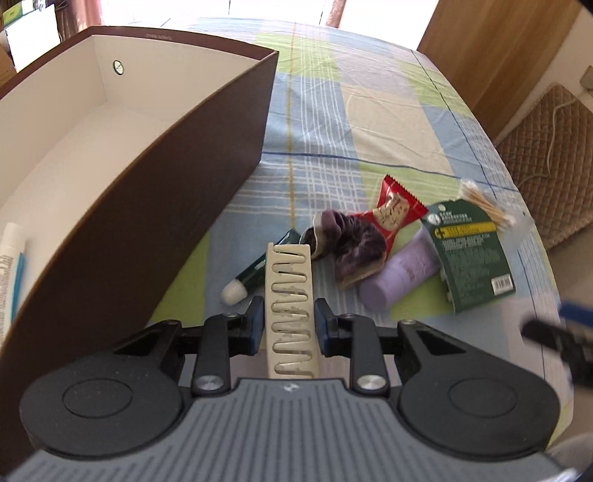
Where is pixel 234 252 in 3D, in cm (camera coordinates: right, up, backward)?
(-4.5, -1.3, -21.7)

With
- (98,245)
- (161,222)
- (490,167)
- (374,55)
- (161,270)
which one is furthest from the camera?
(374,55)

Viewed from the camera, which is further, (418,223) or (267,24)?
(267,24)

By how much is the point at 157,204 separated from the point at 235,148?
85 millimetres

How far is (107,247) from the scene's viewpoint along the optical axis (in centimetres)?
10.1

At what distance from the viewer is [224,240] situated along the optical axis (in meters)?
0.221

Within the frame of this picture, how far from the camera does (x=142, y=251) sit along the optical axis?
132mm

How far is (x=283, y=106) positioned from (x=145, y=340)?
1.023 feet

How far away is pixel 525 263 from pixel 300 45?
51.8 centimetres

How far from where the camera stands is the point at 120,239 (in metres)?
0.108

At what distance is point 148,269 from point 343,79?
1.298ft

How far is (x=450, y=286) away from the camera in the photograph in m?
0.199

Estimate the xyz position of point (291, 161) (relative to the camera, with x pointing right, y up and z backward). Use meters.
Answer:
(0.000, 0.076, -0.274)

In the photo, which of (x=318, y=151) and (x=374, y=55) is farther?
(x=374, y=55)

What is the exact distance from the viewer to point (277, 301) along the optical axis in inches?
5.35

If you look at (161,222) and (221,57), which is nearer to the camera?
(161,222)

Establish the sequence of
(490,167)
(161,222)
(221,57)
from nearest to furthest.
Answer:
1. (161,222)
2. (221,57)
3. (490,167)

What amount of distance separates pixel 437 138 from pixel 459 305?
0.270 metres

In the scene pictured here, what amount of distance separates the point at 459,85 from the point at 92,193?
92.9 cm

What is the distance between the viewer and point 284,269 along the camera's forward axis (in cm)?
14.8

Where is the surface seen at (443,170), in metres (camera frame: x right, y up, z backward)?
(0.202, 0.087, -0.319)

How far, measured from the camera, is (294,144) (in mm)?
287

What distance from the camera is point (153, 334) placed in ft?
0.272
